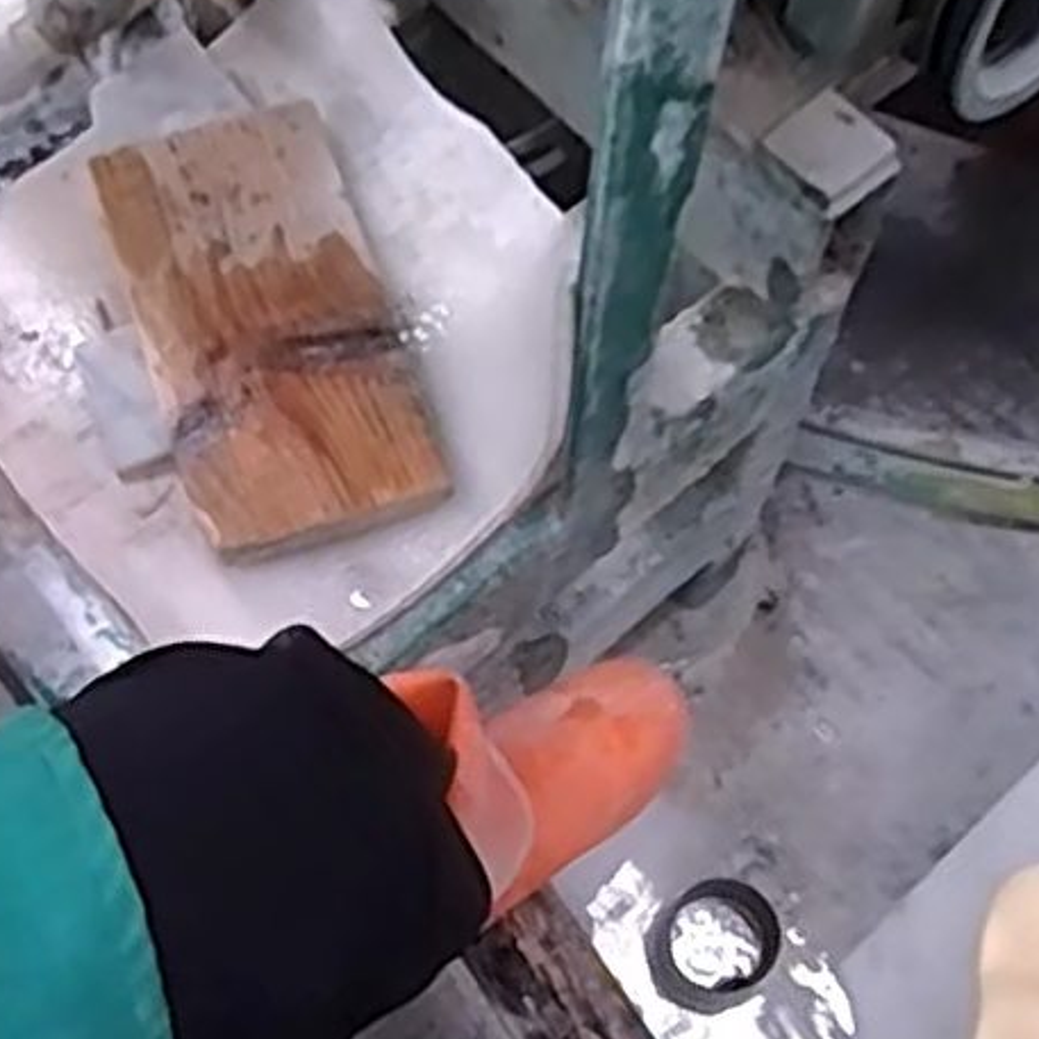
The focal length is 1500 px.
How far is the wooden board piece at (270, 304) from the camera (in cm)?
76.5
